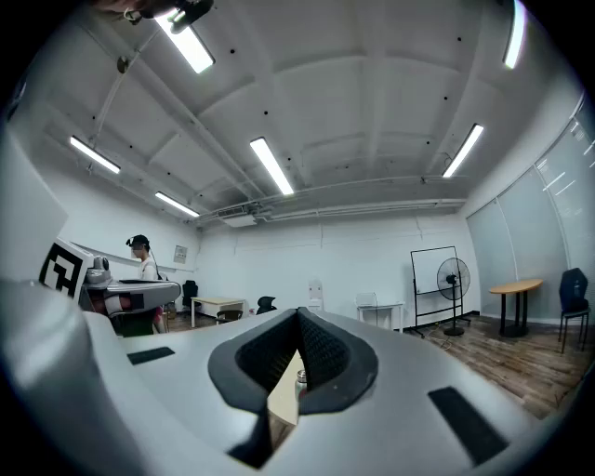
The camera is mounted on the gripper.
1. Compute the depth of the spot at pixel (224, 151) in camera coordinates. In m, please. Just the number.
2.107
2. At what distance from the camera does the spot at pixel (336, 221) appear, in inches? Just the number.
133.5
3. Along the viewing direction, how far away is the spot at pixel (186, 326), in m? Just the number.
2.437
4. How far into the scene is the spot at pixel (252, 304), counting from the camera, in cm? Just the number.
329.8
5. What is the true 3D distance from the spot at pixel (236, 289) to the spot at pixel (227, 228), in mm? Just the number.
1989
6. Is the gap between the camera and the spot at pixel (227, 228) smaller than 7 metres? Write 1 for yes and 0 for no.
1
